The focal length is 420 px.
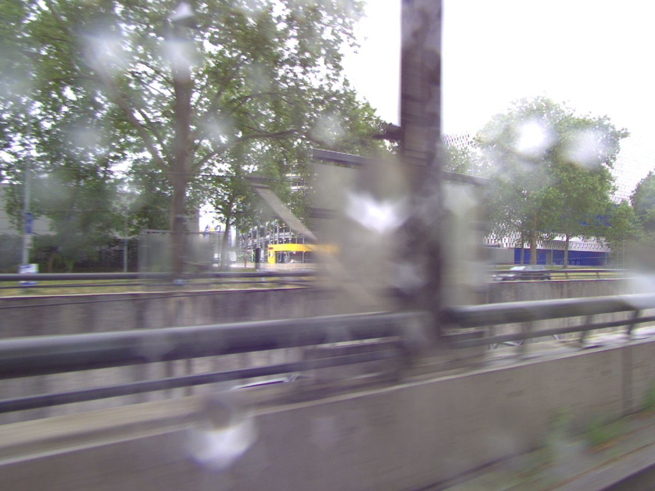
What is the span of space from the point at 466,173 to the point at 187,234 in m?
46.4

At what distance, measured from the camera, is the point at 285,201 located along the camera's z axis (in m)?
37.5

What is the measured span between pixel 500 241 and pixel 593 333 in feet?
206

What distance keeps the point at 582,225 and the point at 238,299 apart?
222ft

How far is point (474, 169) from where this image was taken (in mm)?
56281

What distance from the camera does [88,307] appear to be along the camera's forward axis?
27.4 ft

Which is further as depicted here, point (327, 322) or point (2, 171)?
point (2, 171)

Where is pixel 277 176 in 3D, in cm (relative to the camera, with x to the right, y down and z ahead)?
(-399, -524, 3336)

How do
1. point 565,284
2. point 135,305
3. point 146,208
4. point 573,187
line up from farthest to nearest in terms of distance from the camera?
point 573,187
point 146,208
point 565,284
point 135,305

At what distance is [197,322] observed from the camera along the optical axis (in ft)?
30.8

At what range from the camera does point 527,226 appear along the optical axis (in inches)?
2054

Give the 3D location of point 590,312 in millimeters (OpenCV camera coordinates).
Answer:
(11118, 2720, 17813)

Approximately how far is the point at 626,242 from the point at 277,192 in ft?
218

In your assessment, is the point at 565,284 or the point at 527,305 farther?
the point at 565,284

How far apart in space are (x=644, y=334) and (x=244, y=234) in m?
36.0

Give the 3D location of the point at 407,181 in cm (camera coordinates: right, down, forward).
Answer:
(808, -625, 4280)

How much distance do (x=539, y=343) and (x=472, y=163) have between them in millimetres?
41630

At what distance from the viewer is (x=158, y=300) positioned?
9.03 meters

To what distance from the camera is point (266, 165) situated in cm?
3348

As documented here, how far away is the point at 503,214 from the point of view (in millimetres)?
54603

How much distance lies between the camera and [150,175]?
32985 mm

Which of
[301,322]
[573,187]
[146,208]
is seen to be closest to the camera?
[301,322]

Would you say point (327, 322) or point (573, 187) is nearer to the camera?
point (327, 322)
